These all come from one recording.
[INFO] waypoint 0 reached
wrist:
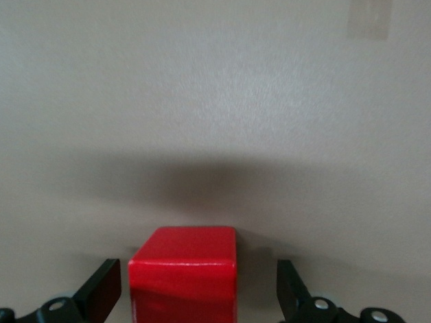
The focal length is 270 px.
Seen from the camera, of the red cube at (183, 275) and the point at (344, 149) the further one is the point at (344, 149).
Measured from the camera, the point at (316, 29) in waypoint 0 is fifteen centimetres away.
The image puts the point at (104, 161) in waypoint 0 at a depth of sixteen centimetres.
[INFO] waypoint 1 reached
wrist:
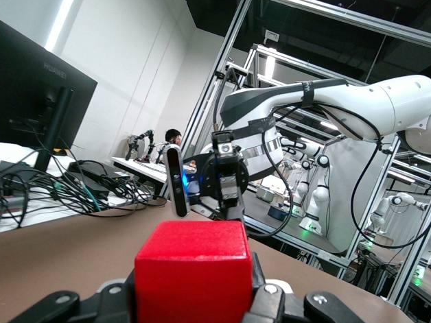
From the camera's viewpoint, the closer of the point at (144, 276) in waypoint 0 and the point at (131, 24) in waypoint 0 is the point at (144, 276) in waypoint 0.
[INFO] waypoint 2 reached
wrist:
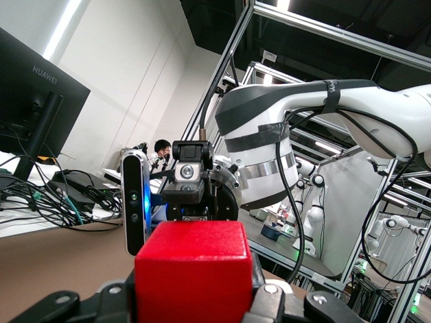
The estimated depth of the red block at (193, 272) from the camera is eleven centimetres.
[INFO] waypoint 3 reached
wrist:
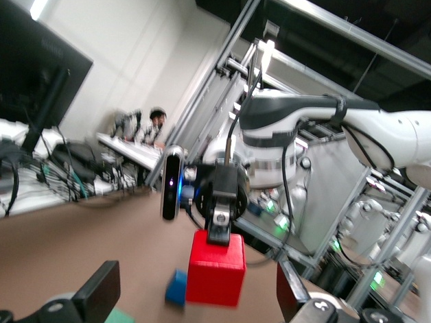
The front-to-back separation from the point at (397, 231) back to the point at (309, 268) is fifty-seven centimetres.
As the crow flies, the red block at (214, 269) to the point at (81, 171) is eighty-eight centimetres.
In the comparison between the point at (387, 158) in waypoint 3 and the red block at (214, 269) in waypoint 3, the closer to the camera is the red block at (214, 269) in waypoint 3.
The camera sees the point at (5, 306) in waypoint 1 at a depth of thirty-eight centimetres.
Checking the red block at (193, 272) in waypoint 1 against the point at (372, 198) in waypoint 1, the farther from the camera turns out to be the point at (372, 198) in waypoint 1.
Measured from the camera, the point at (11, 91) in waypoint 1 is seventy-eight centimetres away.
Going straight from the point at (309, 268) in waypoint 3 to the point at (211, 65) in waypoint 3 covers one hundred forty-nine centimetres.
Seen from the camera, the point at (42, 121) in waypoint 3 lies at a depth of eighty-eight centimetres.
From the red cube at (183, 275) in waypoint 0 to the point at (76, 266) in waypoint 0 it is nine centimetres.
